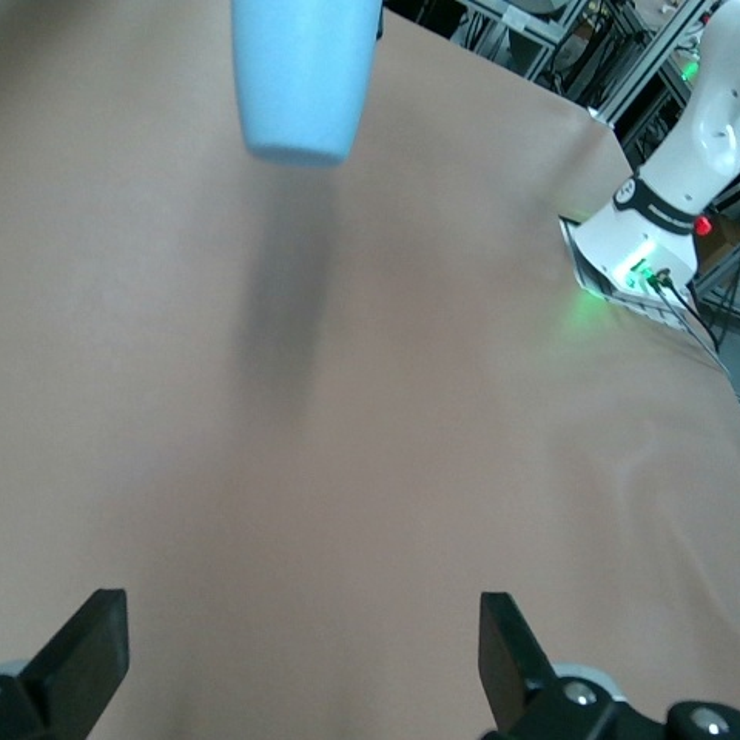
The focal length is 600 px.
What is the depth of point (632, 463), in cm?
72.9
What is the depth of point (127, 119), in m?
0.74
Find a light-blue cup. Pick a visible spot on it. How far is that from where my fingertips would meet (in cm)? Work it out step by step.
Where the fingertips would meet: pixel (306, 602), depth ≈ 16.4 cm
Light-blue cup: pixel (302, 53), depth ≈ 32.2 cm
Ahead = object depth − fingertip depth = 32.2 − 16.4 = 15.8 cm
Right of the fingertips ≈ -1.2 cm
Down from the fingertips ≈ -23.7 cm
Total distance = √(ahead² + right² + down²) = √(15.8² + (-1.2)² + (-23.7)²) = 28.5 cm
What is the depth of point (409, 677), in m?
0.46
